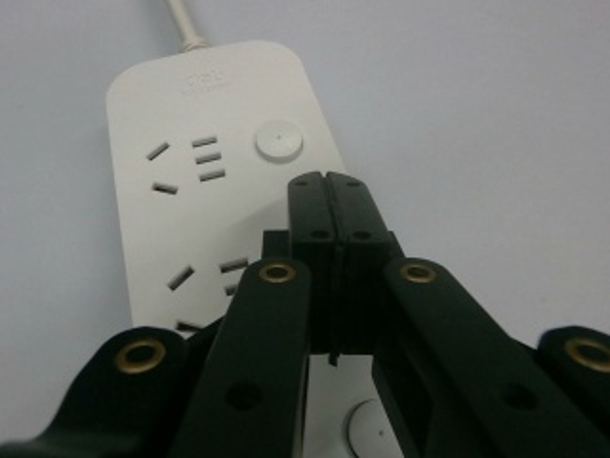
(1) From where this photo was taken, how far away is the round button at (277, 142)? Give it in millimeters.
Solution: 129 millimeters
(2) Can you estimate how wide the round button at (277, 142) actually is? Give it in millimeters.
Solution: 15 millimeters
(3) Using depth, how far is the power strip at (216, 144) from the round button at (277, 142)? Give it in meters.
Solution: 0.020 meters
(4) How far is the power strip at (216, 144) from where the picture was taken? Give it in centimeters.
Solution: 13.2 centimeters
